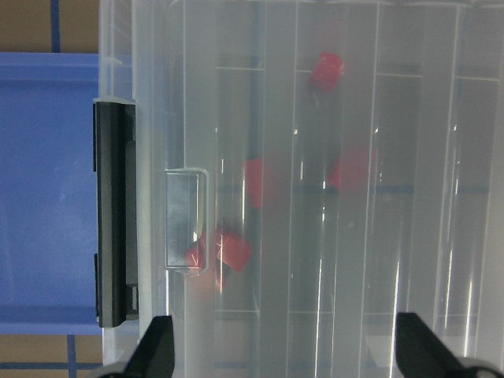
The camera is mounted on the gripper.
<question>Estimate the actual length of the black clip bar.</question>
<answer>17.6 cm.</answer>
